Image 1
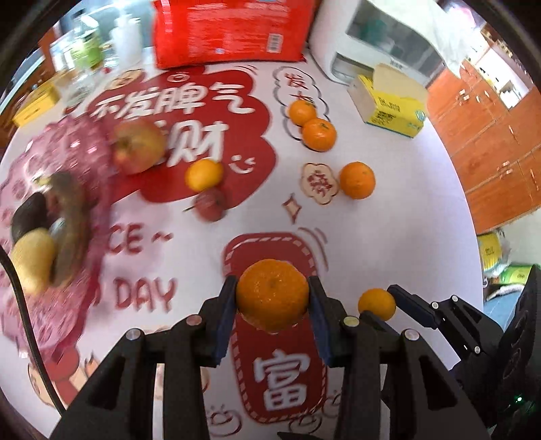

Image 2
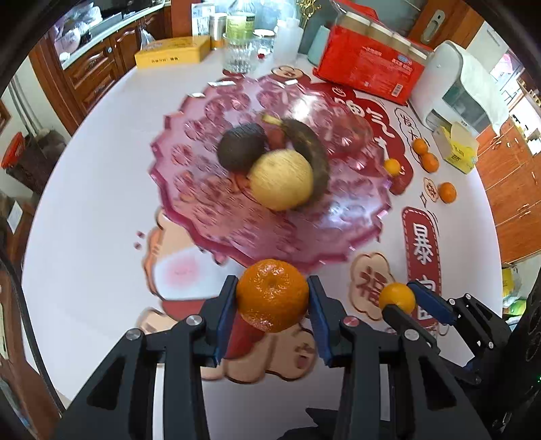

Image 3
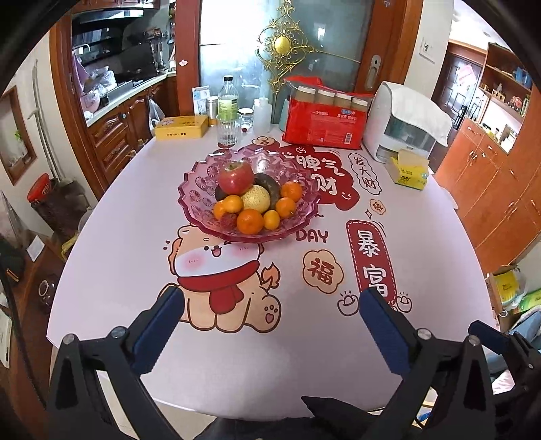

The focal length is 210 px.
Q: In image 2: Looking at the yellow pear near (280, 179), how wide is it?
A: 6.5 centimeters
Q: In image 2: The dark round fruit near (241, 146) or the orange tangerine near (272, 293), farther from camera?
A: the dark round fruit
